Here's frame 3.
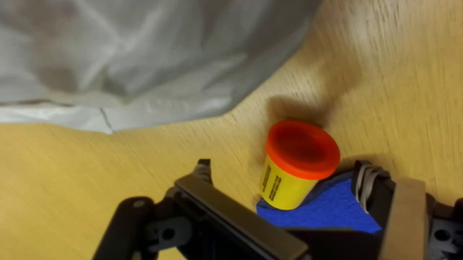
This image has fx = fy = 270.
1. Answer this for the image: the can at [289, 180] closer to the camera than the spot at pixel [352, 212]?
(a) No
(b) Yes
(b) Yes
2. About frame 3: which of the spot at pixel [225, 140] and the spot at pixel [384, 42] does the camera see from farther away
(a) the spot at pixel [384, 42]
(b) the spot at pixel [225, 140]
(b) the spot at pixel [225, 140]
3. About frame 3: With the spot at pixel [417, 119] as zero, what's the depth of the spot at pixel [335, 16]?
-2.9cm
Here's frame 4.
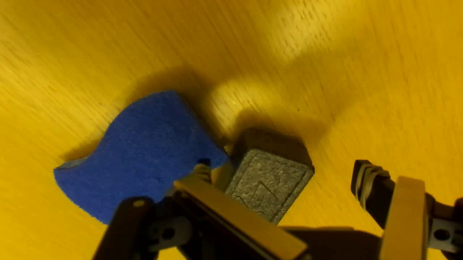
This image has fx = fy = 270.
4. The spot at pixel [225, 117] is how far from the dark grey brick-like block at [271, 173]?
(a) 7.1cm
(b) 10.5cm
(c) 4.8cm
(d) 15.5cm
(c) 4.8cm
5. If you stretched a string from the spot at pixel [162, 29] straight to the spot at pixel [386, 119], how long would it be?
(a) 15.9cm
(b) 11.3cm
(a) 15.9cm
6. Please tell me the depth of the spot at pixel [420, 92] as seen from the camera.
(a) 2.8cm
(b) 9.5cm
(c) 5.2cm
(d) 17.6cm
(d) 17.6cm
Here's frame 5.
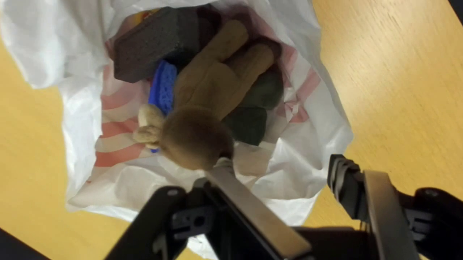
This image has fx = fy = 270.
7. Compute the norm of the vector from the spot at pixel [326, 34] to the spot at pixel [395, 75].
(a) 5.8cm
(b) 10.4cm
(b) 10.4cm
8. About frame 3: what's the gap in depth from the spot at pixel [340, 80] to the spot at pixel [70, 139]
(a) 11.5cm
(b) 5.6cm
(b) 5.6cm
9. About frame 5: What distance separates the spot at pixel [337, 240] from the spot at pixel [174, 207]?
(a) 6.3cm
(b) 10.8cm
(a) 6.3cm
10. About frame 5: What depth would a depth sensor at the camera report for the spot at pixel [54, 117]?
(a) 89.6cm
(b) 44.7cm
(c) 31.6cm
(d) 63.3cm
(b) 44.7cm
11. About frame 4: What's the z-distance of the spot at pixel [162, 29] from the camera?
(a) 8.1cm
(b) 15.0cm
(b) 15.0cm
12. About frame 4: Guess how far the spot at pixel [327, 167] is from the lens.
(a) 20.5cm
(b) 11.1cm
(a) 20.5cm
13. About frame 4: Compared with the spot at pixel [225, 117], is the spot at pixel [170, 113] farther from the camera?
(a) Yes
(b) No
(b) No
